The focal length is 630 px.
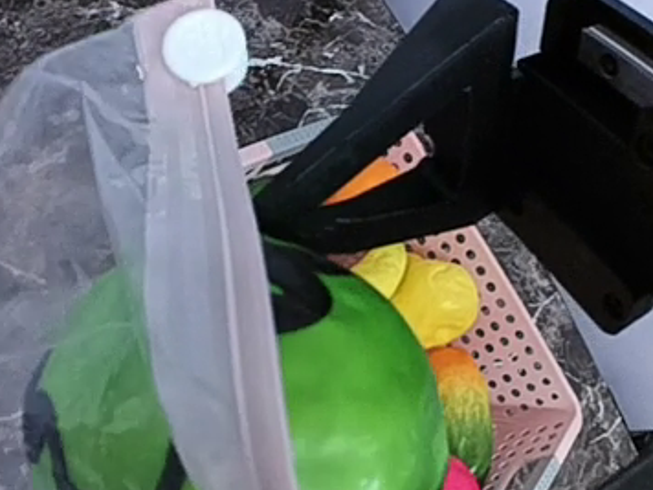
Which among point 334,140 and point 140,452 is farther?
point 334,140

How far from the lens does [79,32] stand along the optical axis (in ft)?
1.419

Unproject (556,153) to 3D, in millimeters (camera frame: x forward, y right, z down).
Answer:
(147, 57, -23)

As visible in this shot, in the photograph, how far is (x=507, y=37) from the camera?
0.134 meters

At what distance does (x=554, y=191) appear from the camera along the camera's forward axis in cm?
15.2

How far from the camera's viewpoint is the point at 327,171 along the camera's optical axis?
13.2 centimetres

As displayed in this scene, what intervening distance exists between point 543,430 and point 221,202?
426mm

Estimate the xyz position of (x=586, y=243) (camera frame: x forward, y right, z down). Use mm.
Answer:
(147, 64, -1)

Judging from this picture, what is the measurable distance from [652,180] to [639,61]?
32 mm

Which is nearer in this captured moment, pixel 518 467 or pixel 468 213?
pixel 468 213

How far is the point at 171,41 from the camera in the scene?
112 millimetres

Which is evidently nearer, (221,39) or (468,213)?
(221,39)

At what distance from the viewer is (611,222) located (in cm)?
13.9

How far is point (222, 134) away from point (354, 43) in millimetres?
570

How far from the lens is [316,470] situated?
9.6 centimetres

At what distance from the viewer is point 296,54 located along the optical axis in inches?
22.62

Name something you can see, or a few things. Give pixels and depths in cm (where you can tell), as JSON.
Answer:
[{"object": "zipper strip", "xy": [195, 233]}, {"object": "striped green melon", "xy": [321, 435], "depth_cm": 9.9}]
